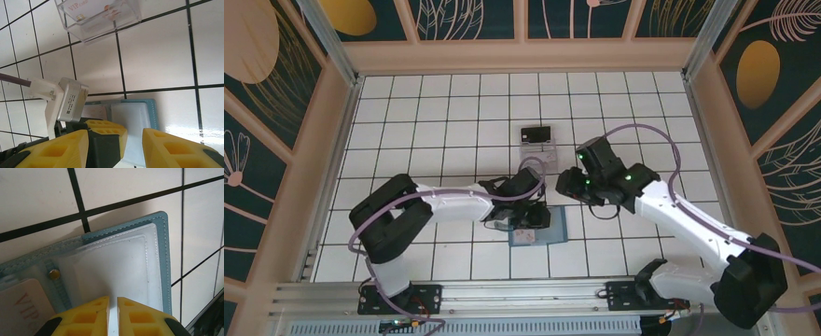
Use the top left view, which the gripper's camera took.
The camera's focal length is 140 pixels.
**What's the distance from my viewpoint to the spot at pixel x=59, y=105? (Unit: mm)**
About 134 mm.

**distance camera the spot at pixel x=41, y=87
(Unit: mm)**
About 146 mm.

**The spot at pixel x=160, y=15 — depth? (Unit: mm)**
About 182 mm.

